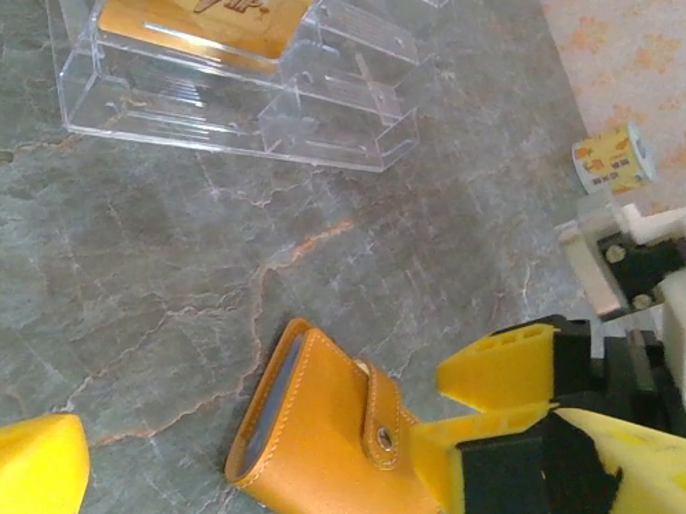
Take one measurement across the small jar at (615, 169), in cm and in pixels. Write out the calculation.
Actual size ≈ 7.0 cm
Edge pixels: (602, 133), (624, 191)
Size in pixels = √((624 − 602)² + (191 − 133)²) = 62 px
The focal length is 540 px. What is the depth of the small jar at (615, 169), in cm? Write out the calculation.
Distance = focal length × actual size ÷ size in pixels = 540 × 7.0 ÷ 62 = 61.0 cm
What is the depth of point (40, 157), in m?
0.193
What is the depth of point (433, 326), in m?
0.327
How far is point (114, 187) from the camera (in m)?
0.210
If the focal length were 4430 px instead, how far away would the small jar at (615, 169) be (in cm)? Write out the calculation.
Distance = focal length × actual size ÷ size in pixels = 4430 × 7.0 ÷ 62 = 500.2 cm
